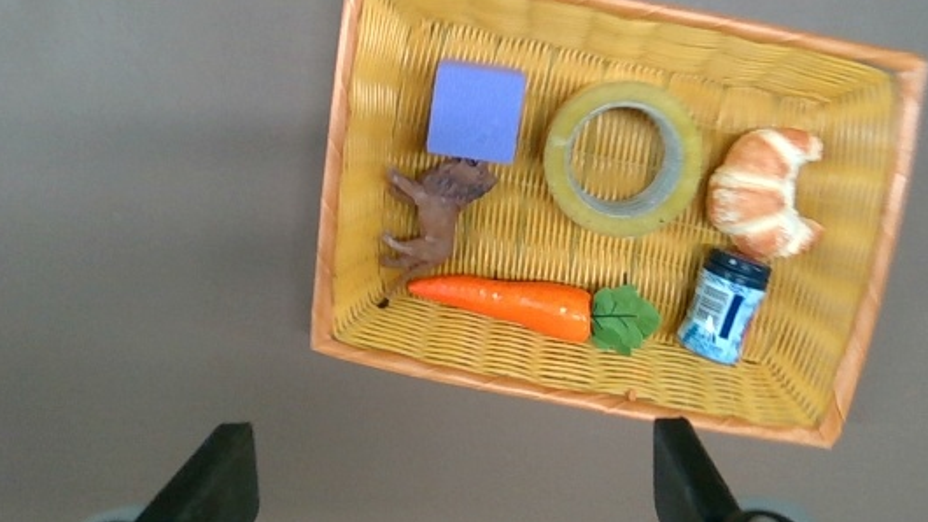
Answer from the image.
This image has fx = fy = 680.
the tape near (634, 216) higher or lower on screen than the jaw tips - higher
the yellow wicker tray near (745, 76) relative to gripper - right by 8 in; up by 4 in; forward by 13 in
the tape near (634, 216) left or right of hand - right
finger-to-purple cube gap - 12 in
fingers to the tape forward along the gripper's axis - 13 in
